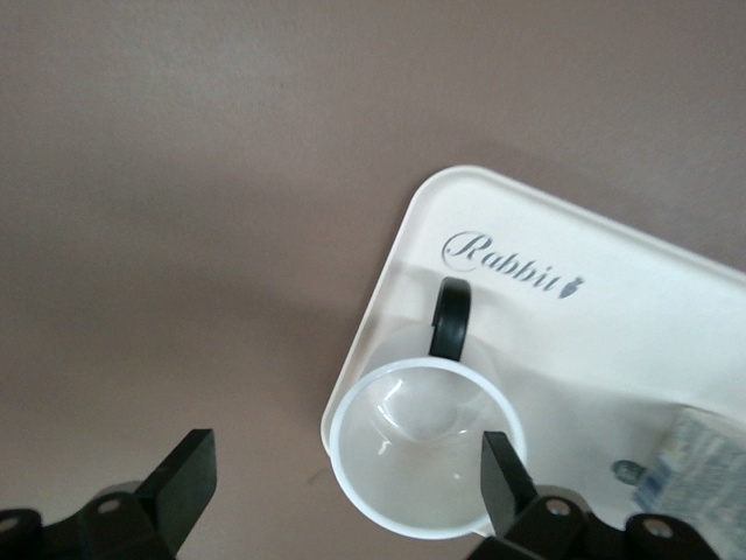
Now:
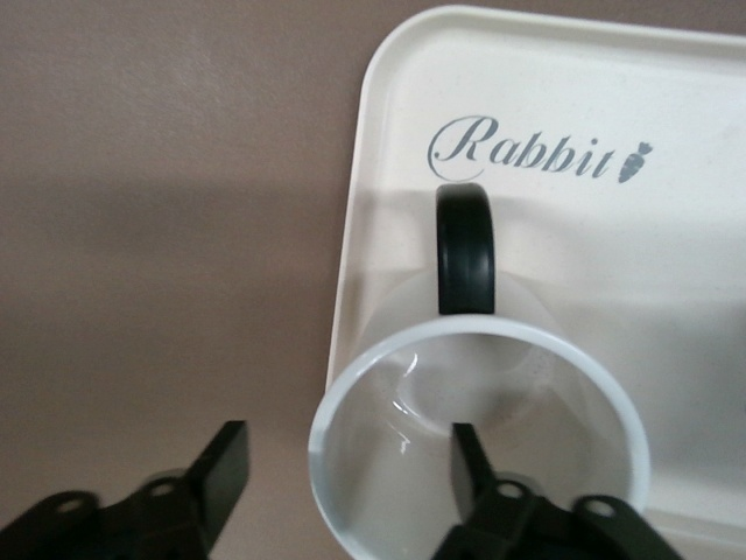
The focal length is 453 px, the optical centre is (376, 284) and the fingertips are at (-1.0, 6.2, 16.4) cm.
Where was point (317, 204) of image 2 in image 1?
[361, 261]
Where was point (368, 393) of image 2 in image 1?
[364, 397]
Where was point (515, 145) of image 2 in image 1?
[500, 257]
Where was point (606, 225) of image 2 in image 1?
[546, 322]
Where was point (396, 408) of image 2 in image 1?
[379, 411]
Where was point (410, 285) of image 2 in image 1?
[412, 330]
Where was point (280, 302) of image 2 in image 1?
[317, 319]
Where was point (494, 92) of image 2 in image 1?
[494, 222]
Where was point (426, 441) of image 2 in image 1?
[396, 440]
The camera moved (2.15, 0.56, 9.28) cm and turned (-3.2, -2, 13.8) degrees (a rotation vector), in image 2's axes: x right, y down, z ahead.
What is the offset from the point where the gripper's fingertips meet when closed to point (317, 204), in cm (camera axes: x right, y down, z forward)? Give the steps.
In image 1: (361, 261)
Lens distortion: small
Without the rotation = (361, 261) rotated by (3.2, 2, -13.8) degrees = (369, 238)
Disparity in x = 369 - 317 = 52 px
Pixels from centre = 369 - 376 = -7 px
Depth = (focal length * move right - pixels from centre * move ahead) / disparity = (453 * 2.15 - (-7) * 9.28) / 52 = (973.95 - (-64.96)) / 52 = 1038.91 / 52 = 20.0 cm
Right of the camera = (x - centre x) * depth / focal length = (317 - 376) * 20.0 / 453 = -2.6 cm
Down from the camera = (y - centre y) * depth / focal length = (204 - 284) * 20.0 / 453 = -3.5 cm
From the fingertips = (right, down, depth) - fingertips = (-2.6, -3.5, 20.0) - (-1.0, 6.2, 16.4) = (-1.6, -9.7, 3.6) cm
Between the fingers? no
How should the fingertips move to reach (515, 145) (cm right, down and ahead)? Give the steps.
In image 1: (500, 257)
Lens distortion: small
Without the rotation = (500, 257) rotated by (3.2, 2, -13.8) degrees = (505, 200)
Disparity in y = 200 - 145 = 55 px
Pixels from centre = 200 - 284 = -84 px
Depth = (focal length * move down - pixels from centre * move ahead) / disparity = (453 * 0.56 - (-84) * 9.28) / 55 = (253.68 - (-779.52)) / 55 = 1033.2 / 55 = 18.8 cm
Right of the camera = (x - centre x) * depth / focal length = (515 - 376) * 18.8 / 453 = 5.8 cm
Down from the camera = (y - centre y) * depth / focal length = (145 - 284) * 18.8 / 453 = -5.8 cm
From the fingertips = (right, down, depth) - fingertips = (5.8, -5.8, 18.8) - (-1.0, 6.2, 16.4) = (6.8, -12.0, 2.4) cm
Between the fingers? no
